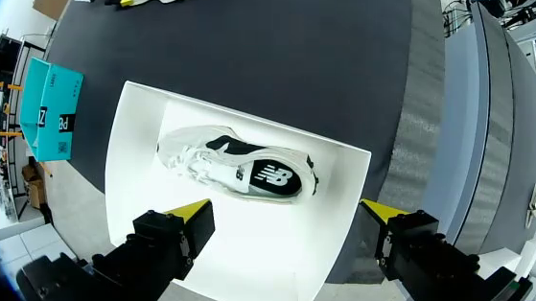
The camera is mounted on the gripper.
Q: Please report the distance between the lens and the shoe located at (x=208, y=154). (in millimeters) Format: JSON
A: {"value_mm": 290}
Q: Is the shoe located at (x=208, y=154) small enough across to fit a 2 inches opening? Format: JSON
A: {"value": false}
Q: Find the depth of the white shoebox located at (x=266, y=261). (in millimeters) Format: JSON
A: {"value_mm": 362}
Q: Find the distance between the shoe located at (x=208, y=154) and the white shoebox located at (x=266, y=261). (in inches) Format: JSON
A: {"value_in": 10.4}
